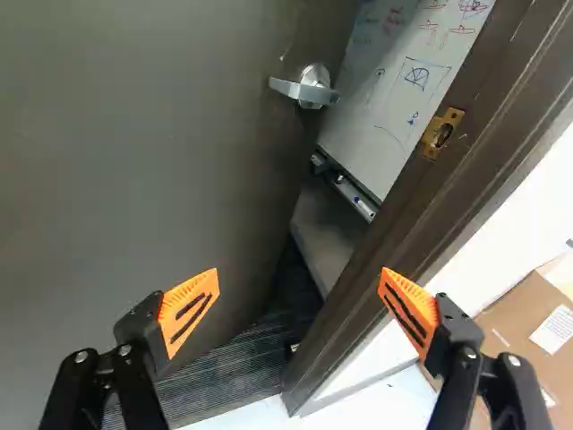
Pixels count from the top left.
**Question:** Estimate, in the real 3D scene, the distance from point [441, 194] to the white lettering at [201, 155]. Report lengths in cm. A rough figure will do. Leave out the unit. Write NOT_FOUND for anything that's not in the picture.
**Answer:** NOT_FOUND

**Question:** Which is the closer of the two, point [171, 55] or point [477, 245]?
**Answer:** point [171, 55]

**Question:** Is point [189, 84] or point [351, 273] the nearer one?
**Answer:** point [189, 84]

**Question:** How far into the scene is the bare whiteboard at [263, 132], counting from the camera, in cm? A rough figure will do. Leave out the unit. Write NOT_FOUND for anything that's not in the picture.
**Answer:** NOT_FOUND

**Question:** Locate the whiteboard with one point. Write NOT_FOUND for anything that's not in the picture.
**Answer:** [385, 107]

